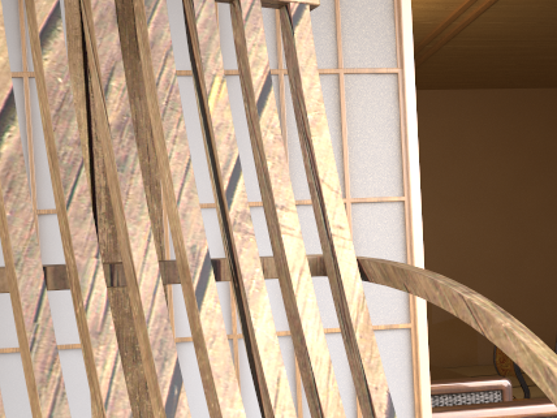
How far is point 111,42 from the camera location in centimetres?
123

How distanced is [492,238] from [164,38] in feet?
30.7

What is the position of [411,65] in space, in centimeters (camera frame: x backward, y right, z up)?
(-261, 30, 32)

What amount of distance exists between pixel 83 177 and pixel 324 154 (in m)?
0.29

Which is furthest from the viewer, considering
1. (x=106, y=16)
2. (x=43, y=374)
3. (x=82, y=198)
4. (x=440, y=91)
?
(x=440, y=91)

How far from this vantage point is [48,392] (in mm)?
1071

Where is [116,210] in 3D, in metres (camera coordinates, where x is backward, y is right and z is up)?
(-1.20, -0.16, 0.00)

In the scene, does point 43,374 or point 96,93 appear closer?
point 43,374

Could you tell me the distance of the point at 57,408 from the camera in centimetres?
107

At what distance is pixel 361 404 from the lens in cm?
125

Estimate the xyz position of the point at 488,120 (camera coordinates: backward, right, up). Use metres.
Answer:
(-10.45, 1.90, 0.81)

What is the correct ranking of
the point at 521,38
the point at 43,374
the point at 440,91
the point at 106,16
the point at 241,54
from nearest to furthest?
1. the point at 43,374
2. the point at 106,16
3. the point at 241,54
4. the point at 521,38
5. the point at 440,91

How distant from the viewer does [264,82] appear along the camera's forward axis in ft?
4.32

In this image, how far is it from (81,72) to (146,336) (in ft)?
1.45

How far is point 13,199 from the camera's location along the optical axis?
1.13 metres

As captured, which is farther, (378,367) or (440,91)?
(440,91)

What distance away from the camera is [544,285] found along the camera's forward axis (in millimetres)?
10415

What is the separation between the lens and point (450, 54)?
28.6 ft

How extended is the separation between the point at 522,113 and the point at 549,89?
35cm

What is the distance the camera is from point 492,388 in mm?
3852

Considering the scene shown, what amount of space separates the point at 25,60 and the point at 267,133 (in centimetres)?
136

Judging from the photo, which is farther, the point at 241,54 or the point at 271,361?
the point at 241,54

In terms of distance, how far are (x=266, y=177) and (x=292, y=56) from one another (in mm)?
160
